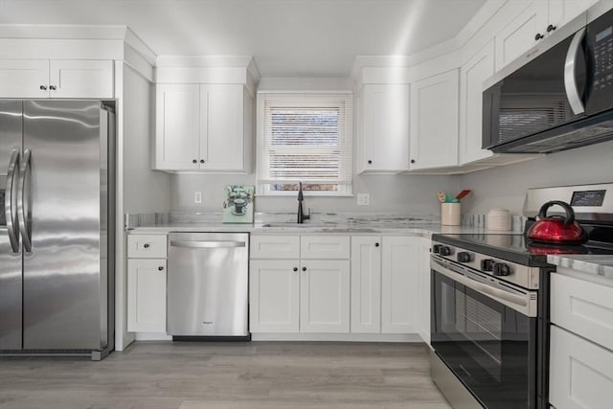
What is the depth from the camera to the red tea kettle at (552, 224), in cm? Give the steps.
Edges: (525, 233), (585, 233)
Physical size parallel to the image plane ≈ 26.5 cm
Apparent size = 585 − 525 = 60 px
Focal length ≈ 350 px
Distance from the camera = focal length × physical size / apparent size = 350 × 26.5 / 60 = 154.6 cm
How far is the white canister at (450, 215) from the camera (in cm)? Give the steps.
Edges: (451, 202), (451, 226)
Physical size parallel to the image plane ≈ 20.9 cm
Apparent size = 226 − 202 = 24 px
Distance from the camera = focal length × physical size / apparent size = 350 × 20.9 / 24 = 304.8 cm
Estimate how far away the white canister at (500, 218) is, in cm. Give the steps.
Edges: (486, 220), (512, 220)
Physical size parallel to the image plane ≈ 18.2 cm
Apparent size = 512 − 486 = 26 px
Distance from the camera = focal length × physical size / apparent size = 350 × 18.2 / 26 = 245.0 cm
